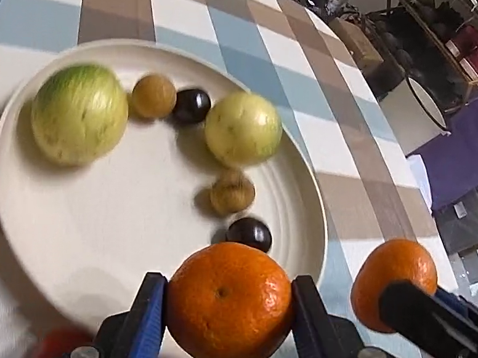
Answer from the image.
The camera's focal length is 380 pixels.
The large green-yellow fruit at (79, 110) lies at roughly 15.7 cm from the camera.
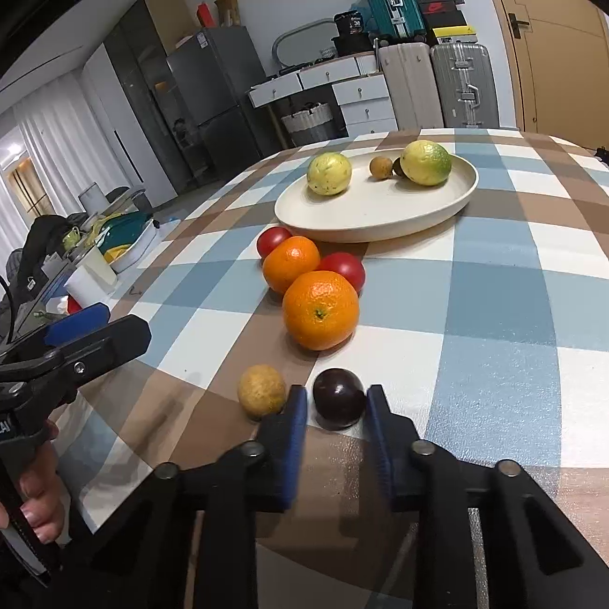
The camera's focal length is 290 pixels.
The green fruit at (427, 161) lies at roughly 22.8 cm from the camera.
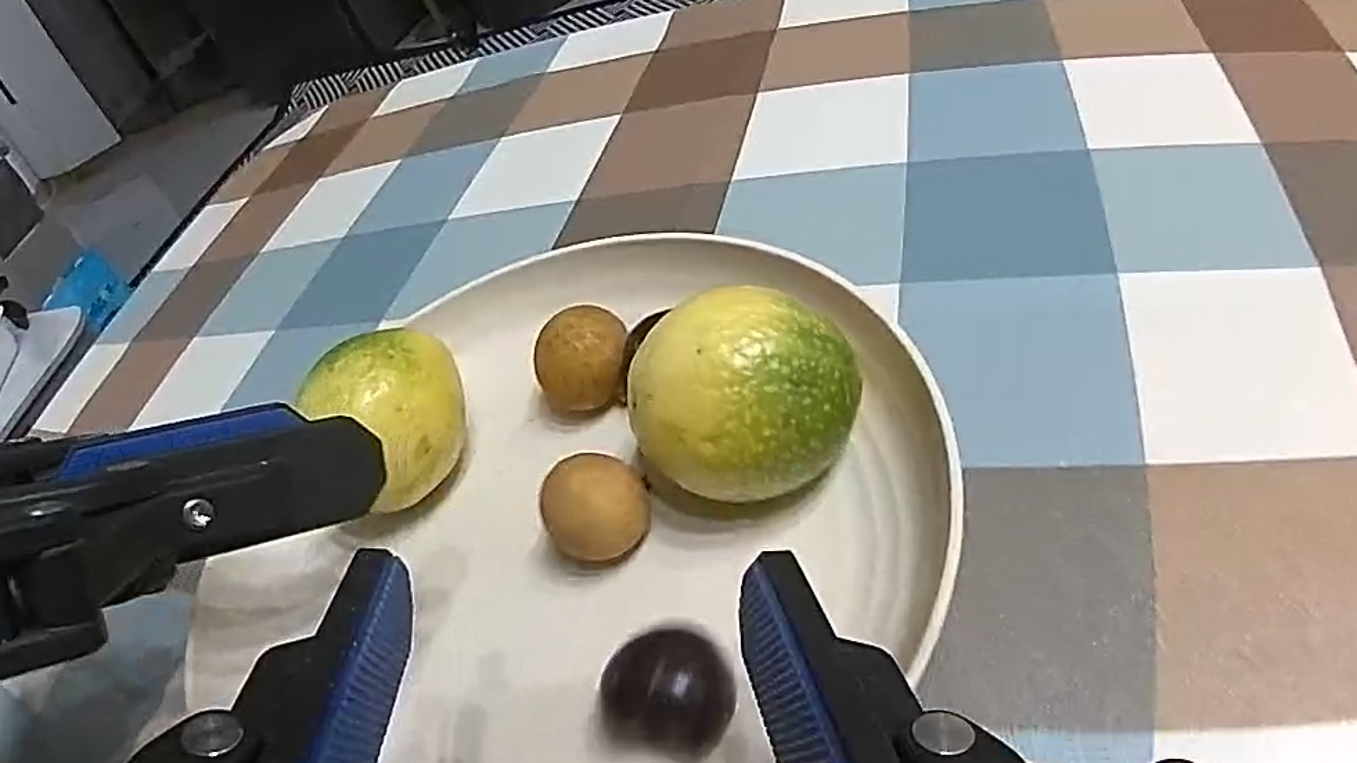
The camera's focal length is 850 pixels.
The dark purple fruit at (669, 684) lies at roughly 15.3 cm from the camera.
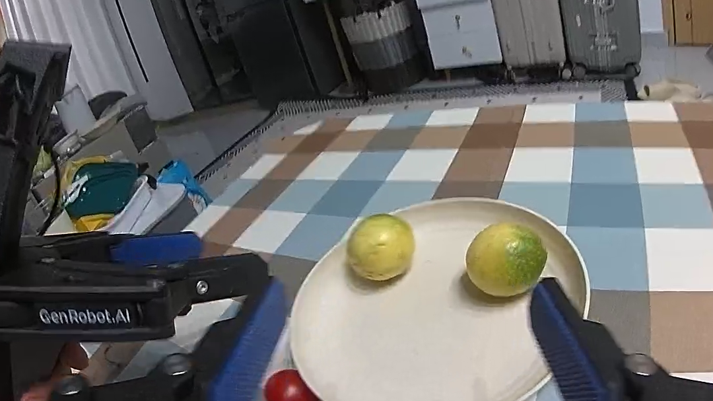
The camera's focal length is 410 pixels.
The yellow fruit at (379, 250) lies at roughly 27.8 cm from the camera.
